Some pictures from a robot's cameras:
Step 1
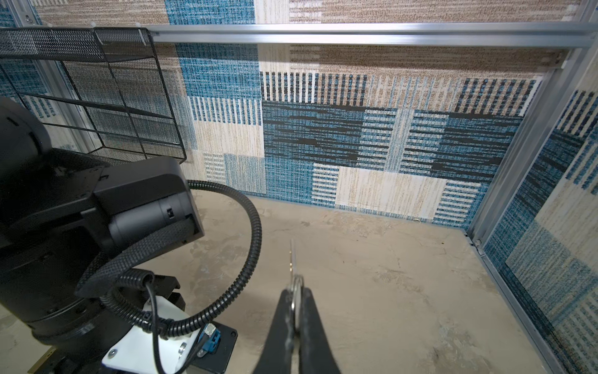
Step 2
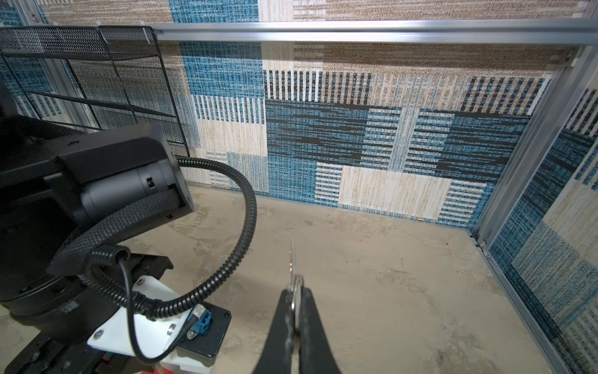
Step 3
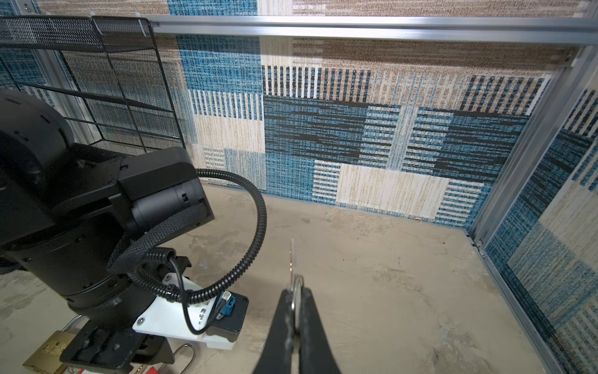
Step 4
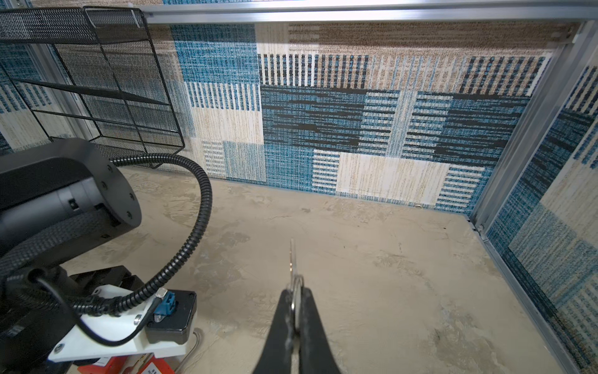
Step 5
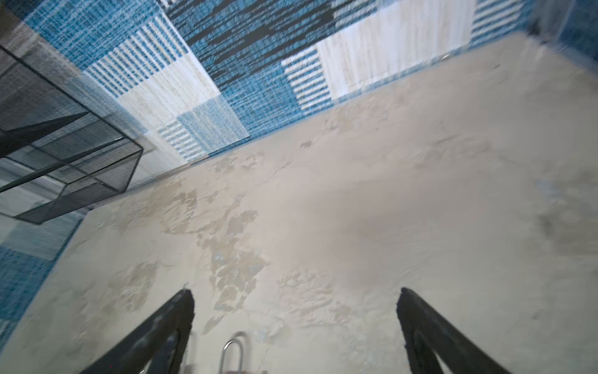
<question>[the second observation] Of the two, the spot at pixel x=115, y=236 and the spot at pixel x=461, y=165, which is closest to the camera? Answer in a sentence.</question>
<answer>Of the spot at pixel x=115, y=236 and the spot at pixel x=461, y=165, the shallower in depth is the spot at pixel x=115, y=236.</answer>
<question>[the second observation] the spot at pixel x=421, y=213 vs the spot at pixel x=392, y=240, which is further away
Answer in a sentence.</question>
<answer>In terms of distance to the camera, between the spot at pixel x=421, y=213 and the spot at pixel x=392, y=240 the larger belongs to the spot at pixel x=421, y=213.</answer>
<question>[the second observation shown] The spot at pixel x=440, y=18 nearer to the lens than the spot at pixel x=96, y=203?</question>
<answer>No.</answer>
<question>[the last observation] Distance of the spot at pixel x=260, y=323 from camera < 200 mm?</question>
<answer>No.</answer>
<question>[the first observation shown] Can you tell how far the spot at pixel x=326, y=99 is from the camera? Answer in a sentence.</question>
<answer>The spot at pixel x=326, y=99 has a depth from the camera of 492 mm.</answer>
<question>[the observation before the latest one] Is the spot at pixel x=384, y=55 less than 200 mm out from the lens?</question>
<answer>No.</answer>
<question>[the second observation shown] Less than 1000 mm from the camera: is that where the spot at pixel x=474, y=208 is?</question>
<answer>Yes.</answer>
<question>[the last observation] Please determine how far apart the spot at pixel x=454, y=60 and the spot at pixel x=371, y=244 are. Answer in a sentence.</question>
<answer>The distance from the spot at pixel x=454, y=60 to the spot at pixel x=371, y=244 is 340 mm.</answer>
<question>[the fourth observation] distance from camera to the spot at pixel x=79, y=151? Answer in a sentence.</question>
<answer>The spot at pixel x=79, y=151 appears at a camera distance of 144 mm.</answer>
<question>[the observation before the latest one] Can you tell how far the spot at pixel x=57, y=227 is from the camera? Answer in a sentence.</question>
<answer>From where the picture was taken, the spot at pixel x=57, y=227 is about 129 mm away.</answer>
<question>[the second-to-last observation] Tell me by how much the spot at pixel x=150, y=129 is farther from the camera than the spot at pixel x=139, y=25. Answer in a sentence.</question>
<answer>Subtracting the depth of the spot at pixel x=139, y=25 from that of the spot at pixel x=150, y=129 gives 172 mm.</answer>
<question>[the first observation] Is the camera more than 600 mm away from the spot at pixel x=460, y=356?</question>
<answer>No.</answer>
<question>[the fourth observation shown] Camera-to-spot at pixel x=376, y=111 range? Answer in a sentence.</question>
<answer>The distance from the camera to the spot at pixel x=376, y=111 is 481 mm.</answer>
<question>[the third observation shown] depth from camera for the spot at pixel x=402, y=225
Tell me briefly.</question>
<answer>The spot at pixel x=402, y=225 sits 512 mm from the camera.</answer>
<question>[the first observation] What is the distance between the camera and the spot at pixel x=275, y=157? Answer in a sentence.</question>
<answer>The spot at pixel x=275, y=157 appears at a camera distance of 590 mm.</answer>
